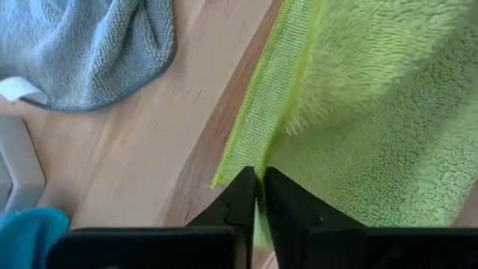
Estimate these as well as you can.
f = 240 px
<question>I need the approach-axis distance from the fingertips to the lime green towel at (357, 118). Use millimeters. Roughly is fine.</question>
<answer>41 mm</answer>
<question>Does the small white tag at (17, 89) appear on the left or right relative to the tool tip?</question>
<answer>left</answer>
<question>Does reaching the lime green towel at (357, 118) mean moving the hand left or right?</question>
<answer>right</answer>
<question>With 230 mm more along my pointing direction, would I still be short of the small white tag at (17, 89)?</question>
<answer>no</answer>
